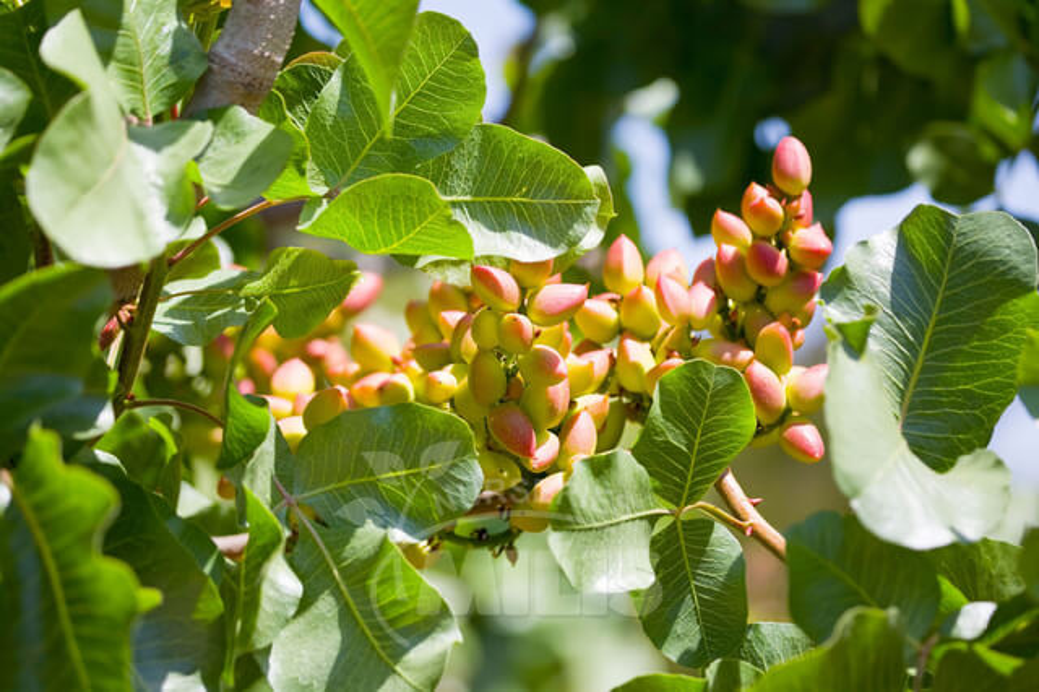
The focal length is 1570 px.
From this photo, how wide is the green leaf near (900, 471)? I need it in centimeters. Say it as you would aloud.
Six centimetres
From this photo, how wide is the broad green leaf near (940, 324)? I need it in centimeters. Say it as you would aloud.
Six centimetres
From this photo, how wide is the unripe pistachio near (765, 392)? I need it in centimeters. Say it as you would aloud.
One centimetre
